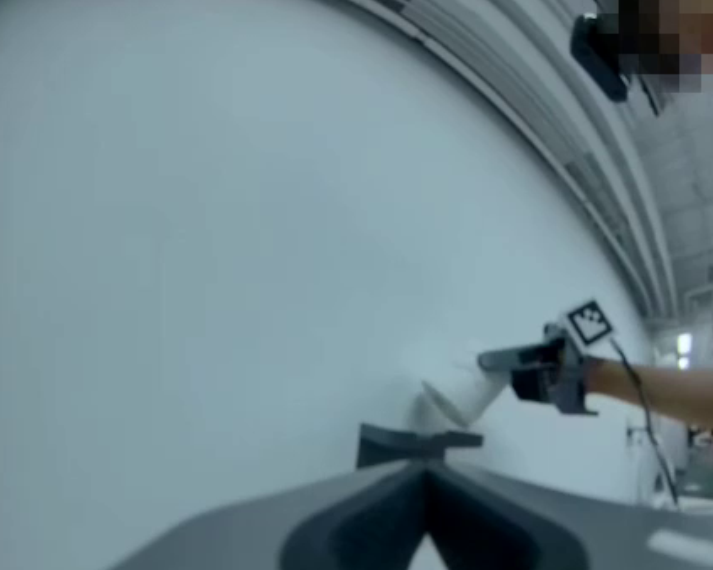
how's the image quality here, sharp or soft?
It's soft and a bit blurry, with a cool bluish tint.
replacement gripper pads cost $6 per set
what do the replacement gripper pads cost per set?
They cost $6 per set.
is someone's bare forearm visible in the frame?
Yes, a bare forearm comes in from the right side.
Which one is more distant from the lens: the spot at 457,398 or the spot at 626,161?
spot at 626,161
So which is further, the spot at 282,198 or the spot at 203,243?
spot at 282,198
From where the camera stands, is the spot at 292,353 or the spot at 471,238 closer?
spot at 292,353
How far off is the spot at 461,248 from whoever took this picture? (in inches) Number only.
23.3
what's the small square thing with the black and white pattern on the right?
a fiducial marker tag
